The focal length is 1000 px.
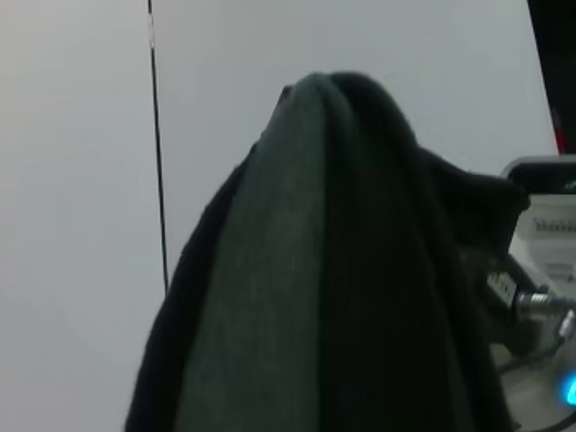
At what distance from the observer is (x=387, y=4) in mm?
1001

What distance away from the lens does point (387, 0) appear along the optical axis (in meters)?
1.003

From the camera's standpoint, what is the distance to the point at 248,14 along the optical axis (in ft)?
3.492

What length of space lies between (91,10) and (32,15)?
0.346 feet

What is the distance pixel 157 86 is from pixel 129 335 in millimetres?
299

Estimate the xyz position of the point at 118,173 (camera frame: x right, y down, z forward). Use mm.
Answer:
(-159, -39, 950)

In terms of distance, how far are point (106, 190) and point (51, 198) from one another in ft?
0.267

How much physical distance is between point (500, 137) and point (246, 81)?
0.908 feet

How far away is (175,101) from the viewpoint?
104.4 cm

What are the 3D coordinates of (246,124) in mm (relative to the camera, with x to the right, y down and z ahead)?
(-41, -90, 999)

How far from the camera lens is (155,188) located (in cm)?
99.9

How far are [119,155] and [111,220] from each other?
0.076 meters

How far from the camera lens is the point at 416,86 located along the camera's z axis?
3.087 ft

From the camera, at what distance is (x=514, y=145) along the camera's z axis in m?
0.873

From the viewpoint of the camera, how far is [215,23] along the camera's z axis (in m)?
1.075

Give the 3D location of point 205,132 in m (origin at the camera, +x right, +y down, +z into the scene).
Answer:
(-0.082, -0.083, 1.013)

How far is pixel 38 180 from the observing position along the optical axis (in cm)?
84.0

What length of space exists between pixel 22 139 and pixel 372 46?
1.139ft
